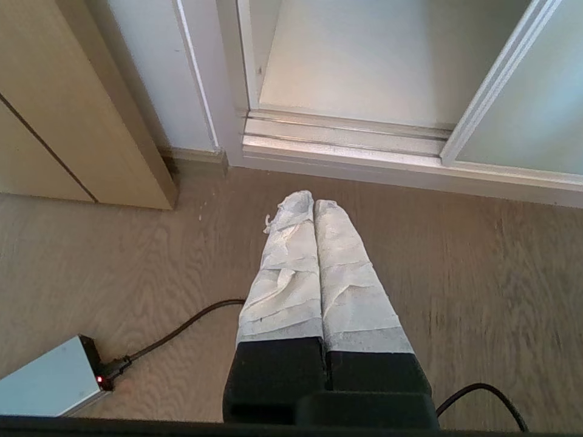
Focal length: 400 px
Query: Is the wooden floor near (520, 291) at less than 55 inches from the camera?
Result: Yes.
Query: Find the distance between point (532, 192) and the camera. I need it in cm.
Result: 78.8 centimeters.
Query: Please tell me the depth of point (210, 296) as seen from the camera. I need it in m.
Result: 0.713 meters.
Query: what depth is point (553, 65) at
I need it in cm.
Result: 54.4 centimeters.
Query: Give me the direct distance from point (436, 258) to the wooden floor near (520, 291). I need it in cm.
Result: 15.6 centimeters.
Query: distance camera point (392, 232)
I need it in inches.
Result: 30.8 inches.
